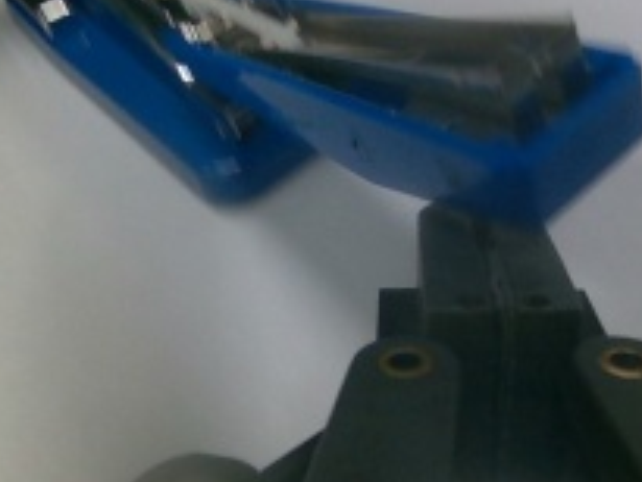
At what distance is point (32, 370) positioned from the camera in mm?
150

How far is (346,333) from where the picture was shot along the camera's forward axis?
14.0 cm

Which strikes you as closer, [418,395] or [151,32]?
[418,395]

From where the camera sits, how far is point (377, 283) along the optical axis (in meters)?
0.145

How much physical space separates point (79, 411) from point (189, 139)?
0.064 metres

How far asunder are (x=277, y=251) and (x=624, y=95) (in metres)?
0.089

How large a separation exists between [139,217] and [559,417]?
0.120 meters

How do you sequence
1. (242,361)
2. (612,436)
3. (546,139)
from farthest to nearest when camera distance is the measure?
(242,361) → (546,139) → (612,436)

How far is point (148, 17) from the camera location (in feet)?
0.569

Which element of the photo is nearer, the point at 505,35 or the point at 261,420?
the point at 505,35

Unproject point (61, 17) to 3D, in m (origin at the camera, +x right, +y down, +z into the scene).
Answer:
(-0.072, -0.063, 0.200)

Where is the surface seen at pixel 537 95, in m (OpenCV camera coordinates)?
(0.028, -0.019, 0.084)

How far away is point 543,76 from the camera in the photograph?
8.4 centimetres

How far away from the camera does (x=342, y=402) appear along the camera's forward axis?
0.213 ft

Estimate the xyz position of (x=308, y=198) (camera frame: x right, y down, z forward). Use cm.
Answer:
(-0.3, -1.0, 16.2)

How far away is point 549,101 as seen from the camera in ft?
0.276

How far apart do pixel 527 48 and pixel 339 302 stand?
7.2 cm

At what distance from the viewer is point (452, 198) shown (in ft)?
0.306

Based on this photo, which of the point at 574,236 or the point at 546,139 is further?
the point at 574,236

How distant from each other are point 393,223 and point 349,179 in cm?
1.8

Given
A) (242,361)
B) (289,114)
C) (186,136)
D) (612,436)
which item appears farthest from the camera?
(186,136)

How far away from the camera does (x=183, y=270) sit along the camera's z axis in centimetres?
15.7

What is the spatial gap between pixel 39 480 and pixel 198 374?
0.033 meters
